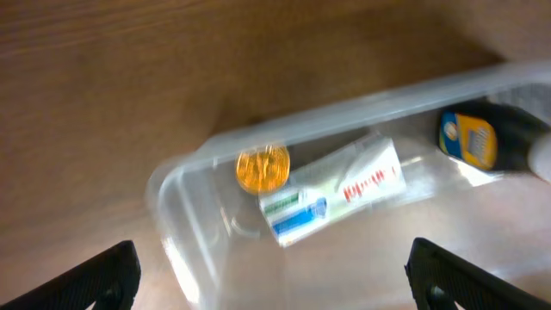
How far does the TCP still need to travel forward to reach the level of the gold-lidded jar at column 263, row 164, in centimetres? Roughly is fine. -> 11cm.
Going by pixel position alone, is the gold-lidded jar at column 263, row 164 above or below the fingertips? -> Above.
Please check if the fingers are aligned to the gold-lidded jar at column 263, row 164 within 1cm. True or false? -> False.
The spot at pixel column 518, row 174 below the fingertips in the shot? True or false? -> False.
